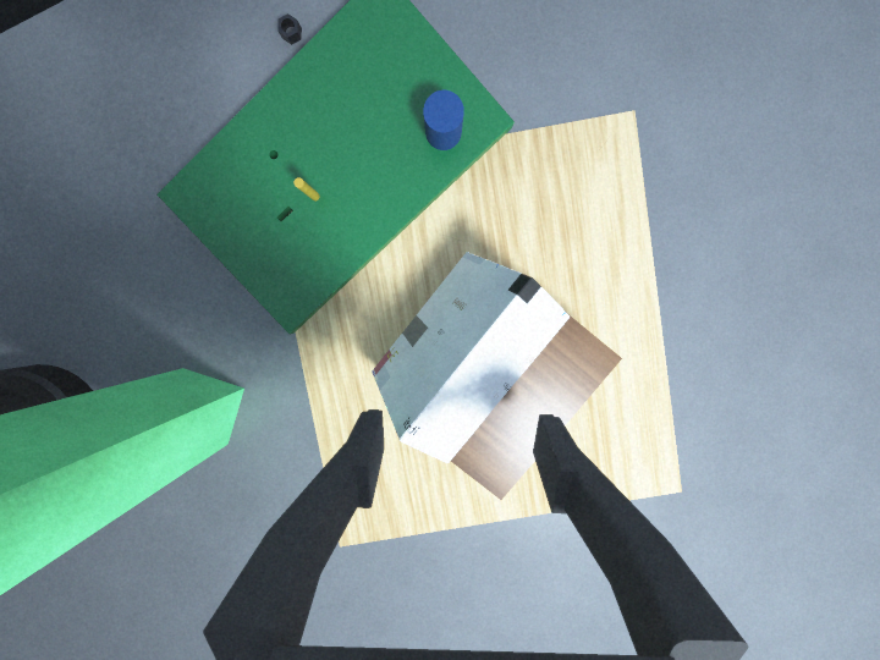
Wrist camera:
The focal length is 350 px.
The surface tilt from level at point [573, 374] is 0 deg.
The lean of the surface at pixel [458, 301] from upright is 28 deg.
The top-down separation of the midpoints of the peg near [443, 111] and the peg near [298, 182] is 9.5 cm.
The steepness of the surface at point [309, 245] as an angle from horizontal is 0 deg.
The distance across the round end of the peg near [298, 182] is 0.6 cm.
